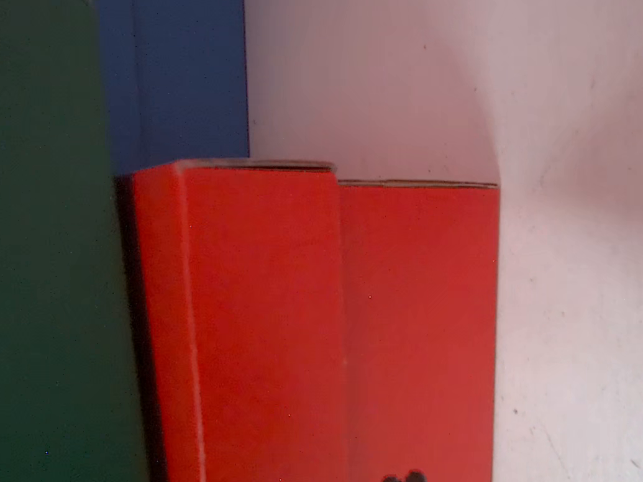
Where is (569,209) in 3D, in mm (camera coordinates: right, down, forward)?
(86, -11, 131)

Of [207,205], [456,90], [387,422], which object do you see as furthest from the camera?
[456,90]

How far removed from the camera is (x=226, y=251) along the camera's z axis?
3.94 inches

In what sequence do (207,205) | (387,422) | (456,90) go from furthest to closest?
(456,90), (387,422), (207,205)

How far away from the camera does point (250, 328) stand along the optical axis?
0.10 meters

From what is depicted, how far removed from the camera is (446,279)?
143 millimetres

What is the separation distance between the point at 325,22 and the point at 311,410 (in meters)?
0.22

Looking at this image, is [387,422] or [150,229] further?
[387,422]

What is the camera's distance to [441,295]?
0.14 m

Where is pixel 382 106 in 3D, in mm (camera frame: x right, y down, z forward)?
(33, -64, 216)

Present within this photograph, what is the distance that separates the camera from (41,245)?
0.10 m

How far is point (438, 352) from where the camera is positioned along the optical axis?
0.471 feet

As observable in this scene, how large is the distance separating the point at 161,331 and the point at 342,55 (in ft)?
0.61

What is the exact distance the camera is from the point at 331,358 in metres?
0.11

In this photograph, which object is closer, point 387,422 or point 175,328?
point 175,328

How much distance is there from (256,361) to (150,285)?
3.2 cm

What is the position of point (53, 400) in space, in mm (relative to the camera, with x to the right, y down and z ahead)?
(-59, 34, 108)

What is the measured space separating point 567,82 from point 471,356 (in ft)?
0.32

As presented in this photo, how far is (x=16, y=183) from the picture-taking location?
10.1 cm

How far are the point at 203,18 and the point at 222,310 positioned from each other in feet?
1.01

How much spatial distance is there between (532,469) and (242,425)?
0.386 ft

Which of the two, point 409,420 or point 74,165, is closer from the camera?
point 74,165

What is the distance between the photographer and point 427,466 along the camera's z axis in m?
0.14
